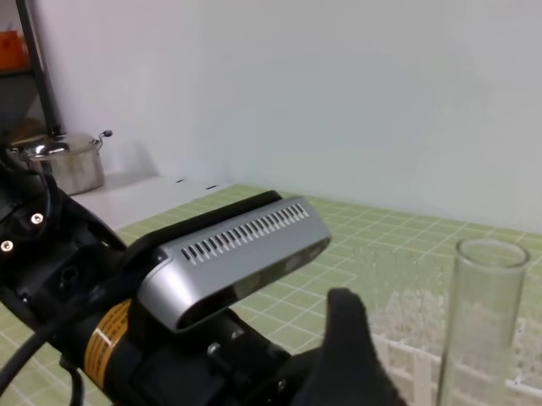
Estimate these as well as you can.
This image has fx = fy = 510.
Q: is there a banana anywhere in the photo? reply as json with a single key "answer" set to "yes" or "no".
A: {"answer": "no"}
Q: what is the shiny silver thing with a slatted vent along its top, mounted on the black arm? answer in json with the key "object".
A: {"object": "depth camera"}
Q: Need depth of the surface at column 353, row 209 from the camera. In centimeters, please.
A: Approximately 98.4 centimetres
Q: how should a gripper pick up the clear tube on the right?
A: grip it gently around its sides and keep it upright, since it may be fragile.
Q: Need depth of the surface at column 284, row 149 from the camera. In centimeters, please.
A: Approximately 108.2 centimetres
Q: Please tell me whether the surface at column 306, row 63 or the steel pot at column 63, row 161 is farther from the camera.
A: The steel pot at column 63, row 161
